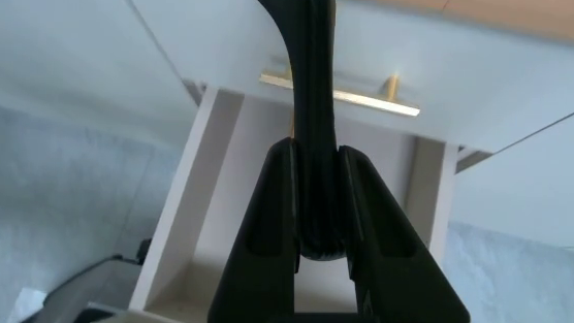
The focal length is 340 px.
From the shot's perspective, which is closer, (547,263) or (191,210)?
(191,210)

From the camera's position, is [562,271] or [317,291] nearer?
[317,291]

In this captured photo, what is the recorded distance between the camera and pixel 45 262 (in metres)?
0.964

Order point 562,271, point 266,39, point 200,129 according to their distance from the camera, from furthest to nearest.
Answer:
point 562,271, point 200,129, point 266,39

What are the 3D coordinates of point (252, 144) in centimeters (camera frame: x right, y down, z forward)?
(-6.1, -2.9, 59.9)

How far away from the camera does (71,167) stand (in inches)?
40.31

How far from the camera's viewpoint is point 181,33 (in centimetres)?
33.7

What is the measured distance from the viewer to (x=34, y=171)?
1023mm

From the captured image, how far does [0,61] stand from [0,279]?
2.422 feet

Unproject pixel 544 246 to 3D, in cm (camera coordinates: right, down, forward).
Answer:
(71.7, 23.6, 91.6)

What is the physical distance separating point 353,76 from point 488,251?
825mm

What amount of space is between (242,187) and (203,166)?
0.114 m

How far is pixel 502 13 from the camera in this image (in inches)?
8.65

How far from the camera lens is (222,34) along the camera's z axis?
322 mm

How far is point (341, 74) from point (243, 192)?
311mm

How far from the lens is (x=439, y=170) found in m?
0.476

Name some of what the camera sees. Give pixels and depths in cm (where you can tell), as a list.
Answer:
- spoon [310,102]
- drawer [222,216]: 57.2 cm

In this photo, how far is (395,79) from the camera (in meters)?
0.323
